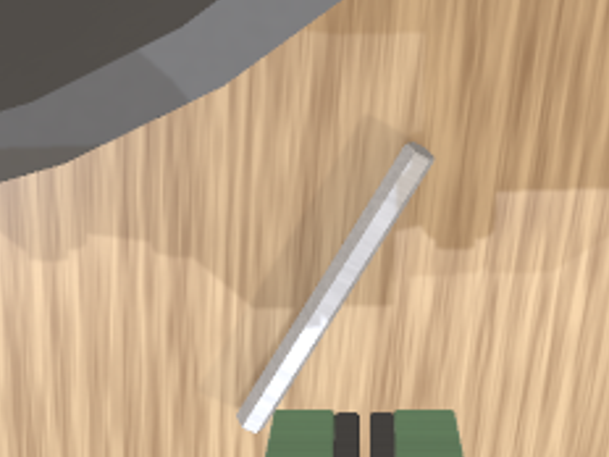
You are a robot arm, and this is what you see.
> How far is the surface at (95, 300) from where the picture was taken? Answer in centimeters. Answer in JSON.
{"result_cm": 14.3}
> distance camera the surface at (64, 445)
Answer in centimeters. Answer in JSON.
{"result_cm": 15.2}
> Distance of the surface at (250, 106) from the lens? Answer in centimeters. Answer in JSON.
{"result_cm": 13.1}
> What distance is there between the surface at (95, 300) and the surface at (203, 140)? Answer in centimeters. Answer in JSON.
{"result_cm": 2.5}
